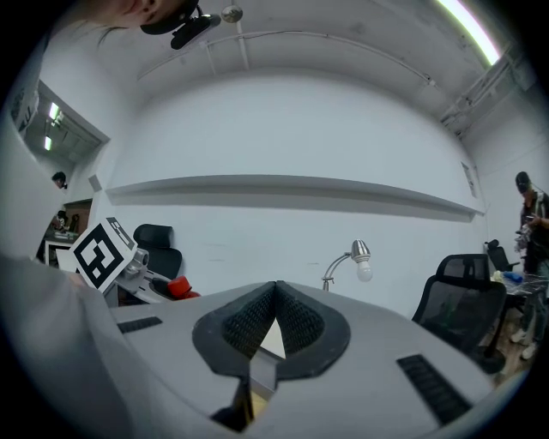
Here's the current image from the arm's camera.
[request] Hey, which is nearer the camera, the desk lamp at x=358, y=253 or point x=347, y=219?
[reply] the desk lamp at x=358, y=253
[request] More than 40 centimetres between the camera and point x=260, y=161? (Y/N)
[reply] Y
[request] Compute the depth of point x=217, y=153 in camera coordinates. Use cm.
[reply] 78.9 centimetres
[request] Tell me if point x=386, y=288 is beyond 39 centimetres from the camera. (Y/N)
[reply] Y
[request] The desk lamp at x=358, y=253 to point x=347, y=219, how far? Use cm.
[reply] 55.0 centimetres
[request] Depth estimate for point x=214, y=276, please. Use cm.
[reply] 79.1 centimetres
[request] how far is it point x=386, y=288 to point x=252, y=233
Use cm.
[reply] 107.2 centimetres
